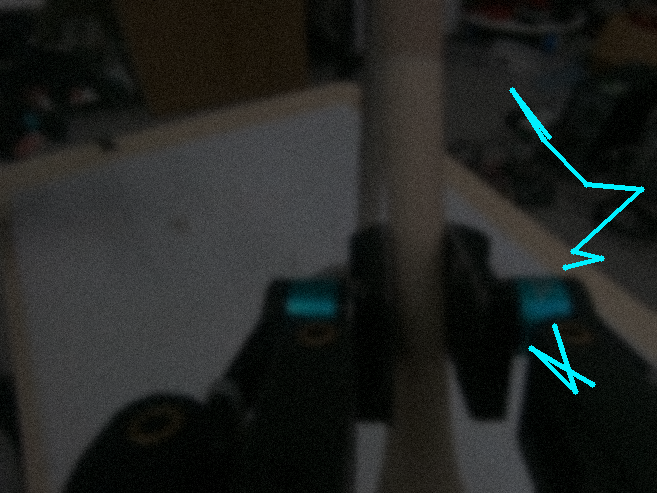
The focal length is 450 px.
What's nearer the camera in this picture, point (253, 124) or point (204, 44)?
point (253, 124)
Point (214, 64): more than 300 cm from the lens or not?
no
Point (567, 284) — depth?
roughly 7.7 cm
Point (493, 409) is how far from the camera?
roughly 7.8 cm
